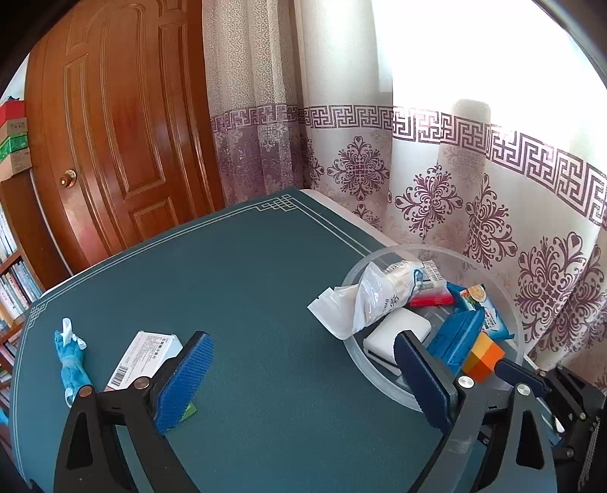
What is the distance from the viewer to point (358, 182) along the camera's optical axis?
0.488 metres

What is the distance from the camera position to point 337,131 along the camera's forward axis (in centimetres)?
40.8

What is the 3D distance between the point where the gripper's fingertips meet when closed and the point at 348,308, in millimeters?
82

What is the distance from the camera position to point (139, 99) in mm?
523

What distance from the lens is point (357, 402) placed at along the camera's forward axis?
7.13 inches

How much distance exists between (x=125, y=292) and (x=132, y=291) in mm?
17

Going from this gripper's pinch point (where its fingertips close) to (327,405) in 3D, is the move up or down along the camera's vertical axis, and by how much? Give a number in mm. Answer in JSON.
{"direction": "down", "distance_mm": 89}

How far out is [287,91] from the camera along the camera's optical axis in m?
0.431

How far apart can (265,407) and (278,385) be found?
0.082 feet

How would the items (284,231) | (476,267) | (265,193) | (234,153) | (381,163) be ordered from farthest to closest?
(265,193) > (234,153) > (381,163) > (284,231) > (476,267)

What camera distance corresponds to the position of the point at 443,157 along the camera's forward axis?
0.290m

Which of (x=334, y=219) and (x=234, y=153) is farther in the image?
(x=234, y=153)

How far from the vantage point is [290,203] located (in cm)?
47.8

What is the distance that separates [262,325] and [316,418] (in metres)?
0.119

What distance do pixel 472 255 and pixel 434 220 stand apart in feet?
0.364

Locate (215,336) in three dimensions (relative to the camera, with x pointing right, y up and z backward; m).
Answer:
(-0.102, -0.079, -0.243)

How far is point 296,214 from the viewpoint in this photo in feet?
1.442

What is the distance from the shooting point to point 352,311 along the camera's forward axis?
7.95 inches

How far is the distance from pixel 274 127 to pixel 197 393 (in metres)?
0.510

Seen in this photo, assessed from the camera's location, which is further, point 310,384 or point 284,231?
point 284,231

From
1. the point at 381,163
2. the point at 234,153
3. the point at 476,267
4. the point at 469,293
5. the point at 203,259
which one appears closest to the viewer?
the point at 469,293

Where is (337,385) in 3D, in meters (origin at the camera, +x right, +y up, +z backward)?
(0.029, -0.110, -0.197)

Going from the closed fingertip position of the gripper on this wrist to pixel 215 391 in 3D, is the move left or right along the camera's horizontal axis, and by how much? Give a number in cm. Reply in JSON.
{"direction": "left", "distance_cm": 8.8}

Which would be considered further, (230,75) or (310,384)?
(230,75)

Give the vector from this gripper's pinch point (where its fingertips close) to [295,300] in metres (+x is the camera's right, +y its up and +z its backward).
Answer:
(-0.012, -0.007, -0.150)

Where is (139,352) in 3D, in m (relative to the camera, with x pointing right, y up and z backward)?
(-0.179, -0.092, -0.193)

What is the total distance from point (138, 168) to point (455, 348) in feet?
3.364
